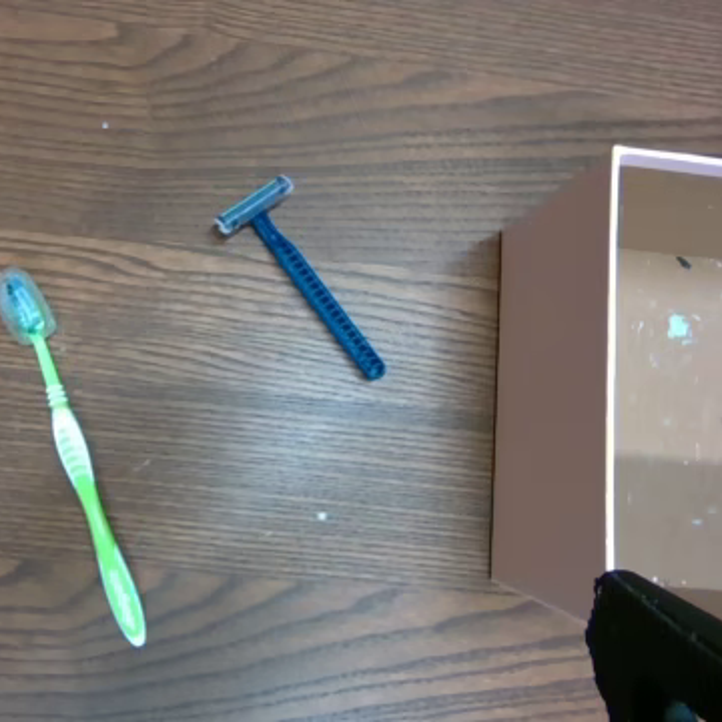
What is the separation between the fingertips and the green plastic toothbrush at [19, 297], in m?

0.25 m

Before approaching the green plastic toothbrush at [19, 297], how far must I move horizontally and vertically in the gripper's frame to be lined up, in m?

left: 0.12 m, down: 0.03 m

